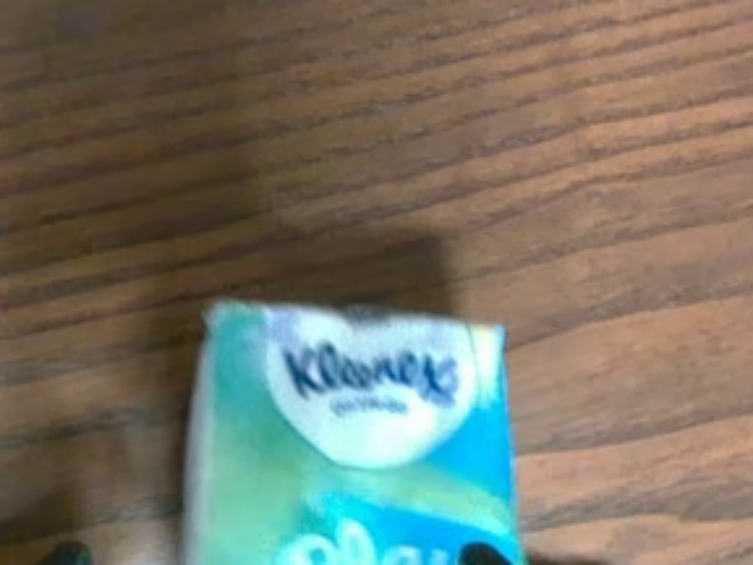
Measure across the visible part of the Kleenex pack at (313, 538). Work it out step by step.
Physical size ~ 4.9 cm
Edges: (188, 529), (519, 554)
Size in pixels = sqrt((519 - 188)**2 + (554 - 529)**2) = 332 px
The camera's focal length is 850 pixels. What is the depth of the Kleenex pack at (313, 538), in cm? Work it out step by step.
Depth = focal length * physical size / size in pixels = 850 * 4.9 / 332 = 12.5 cm
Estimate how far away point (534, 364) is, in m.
0.167
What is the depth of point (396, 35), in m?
0.164
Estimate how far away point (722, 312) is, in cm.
17.2
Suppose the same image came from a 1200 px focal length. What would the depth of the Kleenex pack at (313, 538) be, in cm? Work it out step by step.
Depth = focal length * physical size / size in pixels = 1200 * 4.9 / 332 = 17.7 cm
